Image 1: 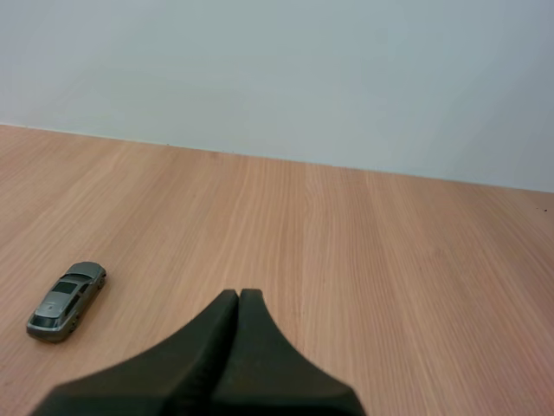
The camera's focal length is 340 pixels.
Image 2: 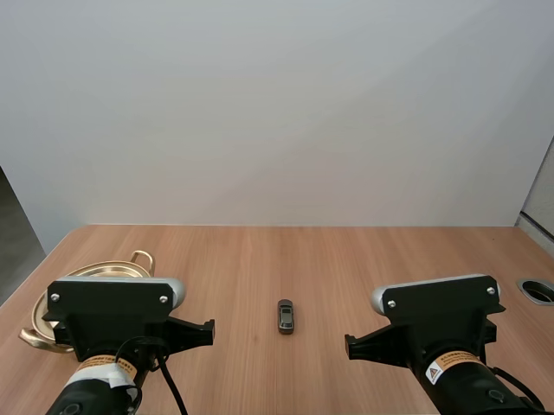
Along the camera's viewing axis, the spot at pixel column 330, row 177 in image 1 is 460 mm out.
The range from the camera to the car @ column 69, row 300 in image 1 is 231 mm.
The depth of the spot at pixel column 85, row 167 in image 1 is 415 mm.
